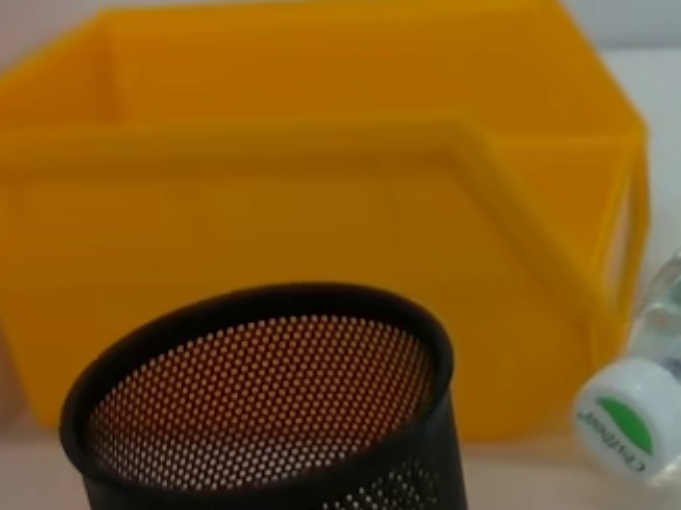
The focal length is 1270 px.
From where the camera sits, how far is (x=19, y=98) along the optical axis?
0.45 meters

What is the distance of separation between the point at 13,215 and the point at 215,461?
0.14 m

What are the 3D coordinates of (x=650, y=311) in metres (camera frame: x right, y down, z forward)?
(0.095, 0.017, 0.383)

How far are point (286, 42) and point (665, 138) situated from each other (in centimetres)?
22.7

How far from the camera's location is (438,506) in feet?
0.86

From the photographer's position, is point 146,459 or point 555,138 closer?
point 146,459

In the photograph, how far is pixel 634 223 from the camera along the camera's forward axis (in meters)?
0.46

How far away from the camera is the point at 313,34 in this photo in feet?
1.62

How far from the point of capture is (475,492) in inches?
15.39

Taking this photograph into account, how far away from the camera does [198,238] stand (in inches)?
15.56

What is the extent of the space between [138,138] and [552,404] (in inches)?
5.93

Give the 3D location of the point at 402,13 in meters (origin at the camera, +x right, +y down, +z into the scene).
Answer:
(0.024, -0.092, 0.480)

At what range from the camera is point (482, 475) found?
1.306 feet

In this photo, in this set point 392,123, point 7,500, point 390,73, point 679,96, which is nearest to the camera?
point 392,123

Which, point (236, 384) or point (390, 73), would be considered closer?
point (236, 384)

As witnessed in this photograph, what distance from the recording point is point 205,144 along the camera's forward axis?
373mm

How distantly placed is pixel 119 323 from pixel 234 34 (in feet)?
0.45

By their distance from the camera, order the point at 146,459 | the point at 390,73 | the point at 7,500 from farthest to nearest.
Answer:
1. the point at 390,73
2. the point at 7,500
3. the point at 146,459

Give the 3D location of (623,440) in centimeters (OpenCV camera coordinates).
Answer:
(8.0, 5.2, 35.3)

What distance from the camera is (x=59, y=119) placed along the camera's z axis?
475mm

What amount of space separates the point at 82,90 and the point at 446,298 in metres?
0.19

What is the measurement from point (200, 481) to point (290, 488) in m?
0.08

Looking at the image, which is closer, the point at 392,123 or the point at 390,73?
the point at 392,123
